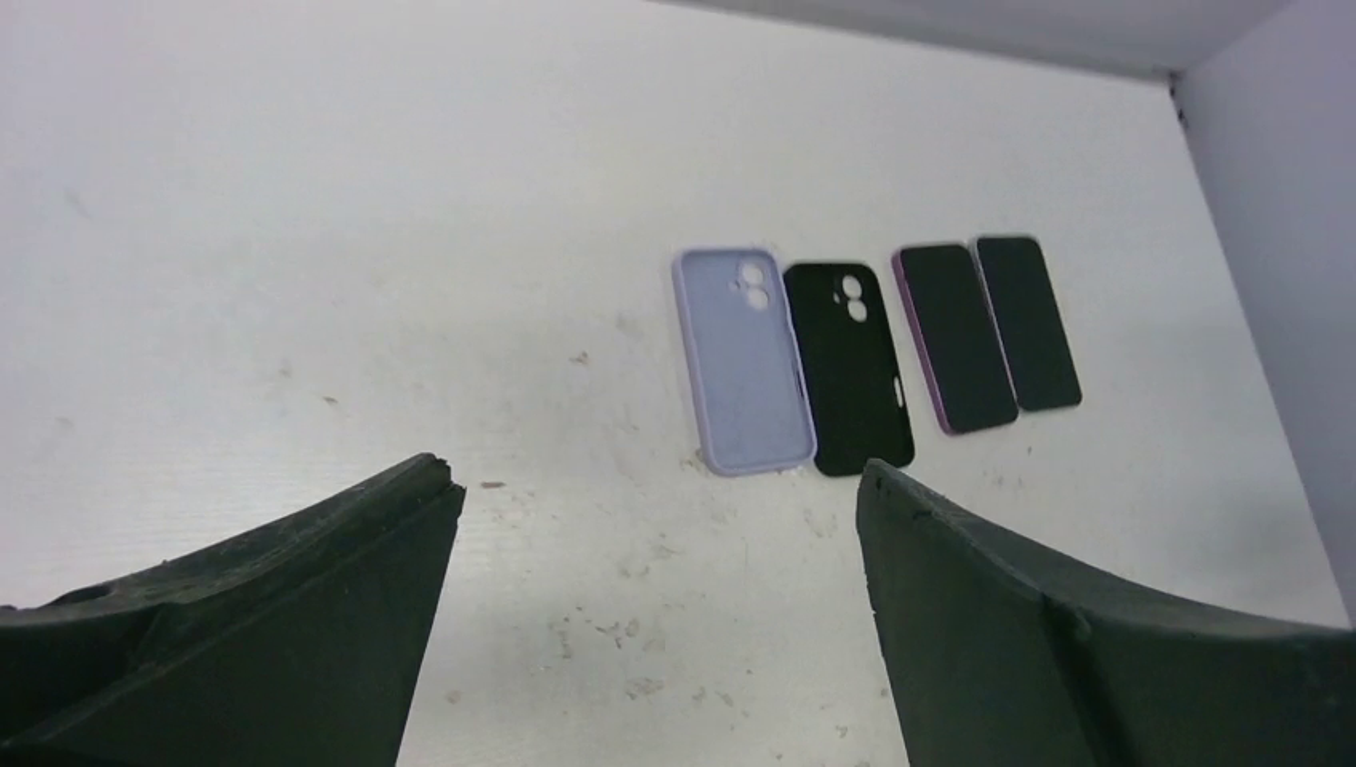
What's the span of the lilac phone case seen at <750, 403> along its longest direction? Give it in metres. It's 0.152 m long.
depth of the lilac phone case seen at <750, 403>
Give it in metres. About 0.453 m from the camera.
